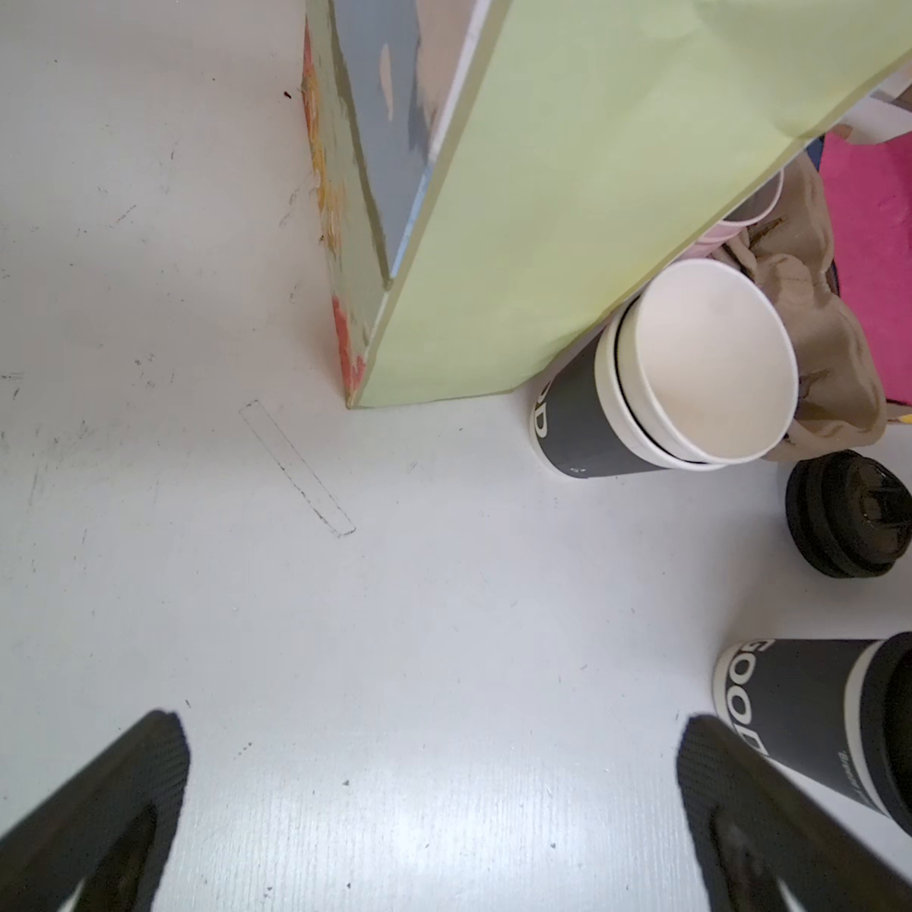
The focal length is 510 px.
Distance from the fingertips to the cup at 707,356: twenty-one centimetres.
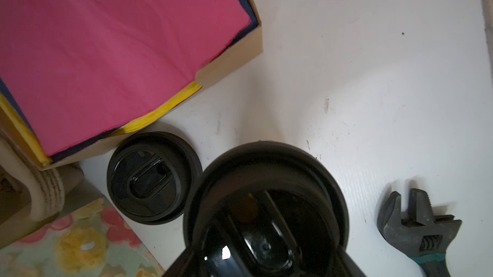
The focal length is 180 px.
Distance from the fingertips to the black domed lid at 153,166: fourteen centimetres.
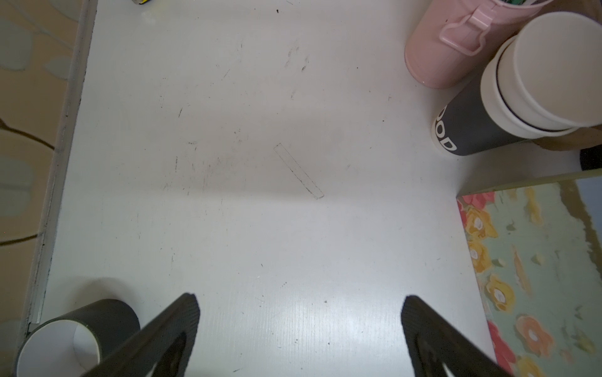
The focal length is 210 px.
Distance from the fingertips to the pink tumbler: twenty-nine centimetres.
